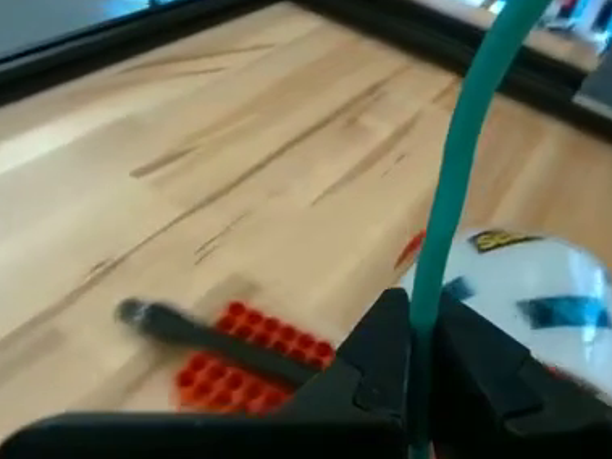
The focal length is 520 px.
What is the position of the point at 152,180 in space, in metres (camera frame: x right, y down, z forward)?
(-0.083, -0.027, 0.294)

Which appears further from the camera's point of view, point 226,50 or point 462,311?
point 226,50

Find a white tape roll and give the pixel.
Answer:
[541, 298]

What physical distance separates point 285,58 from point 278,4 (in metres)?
0.109

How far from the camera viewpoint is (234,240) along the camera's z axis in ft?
0.882

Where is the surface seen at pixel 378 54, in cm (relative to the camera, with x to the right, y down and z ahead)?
(6.3, -15.1, 44.3)

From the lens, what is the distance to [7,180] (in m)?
0.281

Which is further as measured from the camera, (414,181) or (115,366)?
(414,181)

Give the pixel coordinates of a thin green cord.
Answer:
[469, 138]

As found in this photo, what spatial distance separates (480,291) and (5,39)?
2254 millimetres

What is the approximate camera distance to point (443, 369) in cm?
7.7

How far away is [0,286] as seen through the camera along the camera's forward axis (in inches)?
9.24

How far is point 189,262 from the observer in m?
0.255

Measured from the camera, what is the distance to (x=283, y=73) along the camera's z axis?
395 mm

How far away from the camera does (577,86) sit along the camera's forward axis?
422 millimetres

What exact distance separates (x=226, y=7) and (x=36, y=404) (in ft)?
1.170

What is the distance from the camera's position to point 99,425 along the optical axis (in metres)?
0.037

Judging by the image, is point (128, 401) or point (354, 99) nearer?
point (128, 401)

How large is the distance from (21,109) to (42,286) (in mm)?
142
